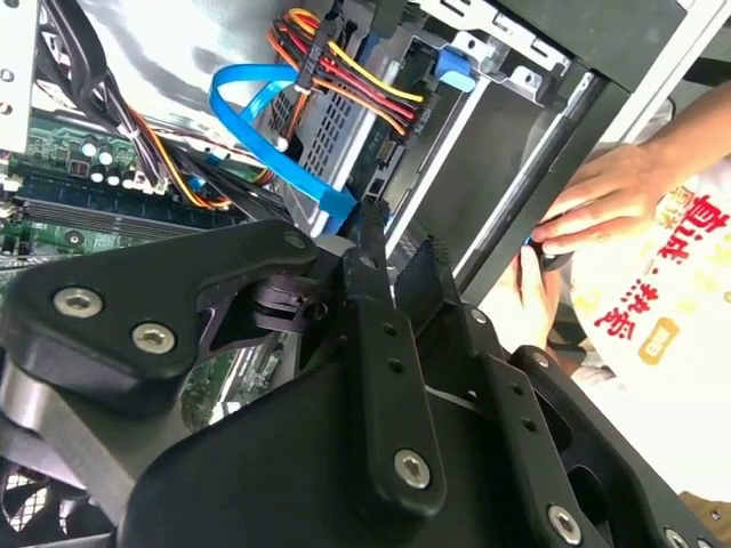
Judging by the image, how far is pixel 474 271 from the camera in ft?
0.800

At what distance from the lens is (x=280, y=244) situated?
106 millimetres

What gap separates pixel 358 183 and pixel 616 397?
68.0 cm

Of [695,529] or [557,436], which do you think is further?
[557,436]

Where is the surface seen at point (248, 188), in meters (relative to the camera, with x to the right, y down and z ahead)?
(-0.070, -0.051, 0.275)

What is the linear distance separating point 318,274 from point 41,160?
253 mm

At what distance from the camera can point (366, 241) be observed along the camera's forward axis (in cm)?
13.3

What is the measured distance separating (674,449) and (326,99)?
0.710m

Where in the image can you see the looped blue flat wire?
(246, 97)

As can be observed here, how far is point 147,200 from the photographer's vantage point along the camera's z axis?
0.300 metres

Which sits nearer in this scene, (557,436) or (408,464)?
(408,464)

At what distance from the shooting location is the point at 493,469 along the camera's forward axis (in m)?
0.076

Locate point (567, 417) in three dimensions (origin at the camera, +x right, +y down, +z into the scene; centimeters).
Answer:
(4.6, 3.3, 10.3)

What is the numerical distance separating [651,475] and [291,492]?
73 mm

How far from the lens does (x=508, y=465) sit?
73 millimetres

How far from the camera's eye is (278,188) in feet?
0.918

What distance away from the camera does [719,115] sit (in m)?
0.493

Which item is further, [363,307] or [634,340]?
[634,340]
